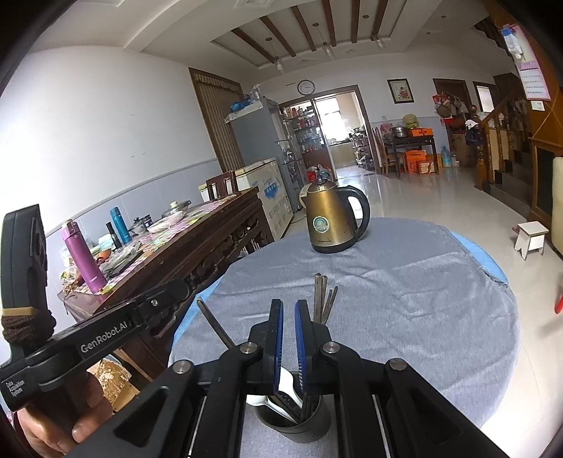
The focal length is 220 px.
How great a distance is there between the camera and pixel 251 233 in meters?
1.055

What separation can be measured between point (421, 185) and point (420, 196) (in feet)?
1.834

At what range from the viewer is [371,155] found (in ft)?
13.613

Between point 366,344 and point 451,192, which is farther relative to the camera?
point 451,192

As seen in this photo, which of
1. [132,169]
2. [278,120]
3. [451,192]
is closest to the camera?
[132,169]

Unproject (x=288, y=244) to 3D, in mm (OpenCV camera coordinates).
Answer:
(11, -16, 824)

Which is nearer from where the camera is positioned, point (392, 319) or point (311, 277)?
point (392, 319)

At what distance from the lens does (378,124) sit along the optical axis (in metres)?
3.695

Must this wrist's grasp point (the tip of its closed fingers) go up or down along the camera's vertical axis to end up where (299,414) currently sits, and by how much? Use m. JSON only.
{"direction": "down", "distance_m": 0.180}

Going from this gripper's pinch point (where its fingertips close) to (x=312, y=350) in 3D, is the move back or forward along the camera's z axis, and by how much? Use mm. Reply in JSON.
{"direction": "back", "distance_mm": 49}

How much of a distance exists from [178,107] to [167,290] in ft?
8.459

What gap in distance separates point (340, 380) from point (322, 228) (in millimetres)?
598

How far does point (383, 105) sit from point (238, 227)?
442.9cm

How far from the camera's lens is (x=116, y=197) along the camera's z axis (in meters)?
1.204

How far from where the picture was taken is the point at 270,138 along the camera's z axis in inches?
109.54

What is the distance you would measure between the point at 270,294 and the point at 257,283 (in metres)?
0.082

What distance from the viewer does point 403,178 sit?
3342mm

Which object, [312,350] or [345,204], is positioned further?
[345,204]

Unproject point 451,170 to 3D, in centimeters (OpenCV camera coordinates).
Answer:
(331.5, -156.1, 316.1)

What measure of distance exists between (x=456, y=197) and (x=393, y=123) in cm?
241.6

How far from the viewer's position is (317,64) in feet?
10.737

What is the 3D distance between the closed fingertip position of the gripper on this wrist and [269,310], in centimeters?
40.5

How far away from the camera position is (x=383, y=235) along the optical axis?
66.1 cm

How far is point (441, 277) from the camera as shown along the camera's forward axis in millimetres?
407

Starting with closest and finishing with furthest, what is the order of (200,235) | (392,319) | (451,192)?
1. (392,319)
2. (200,235)
3. (451,192)

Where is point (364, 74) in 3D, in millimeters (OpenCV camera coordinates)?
(1647, -3609, 3187)

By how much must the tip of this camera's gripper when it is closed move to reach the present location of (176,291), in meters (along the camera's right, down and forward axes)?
(-0.092, -0.001, 0.035)
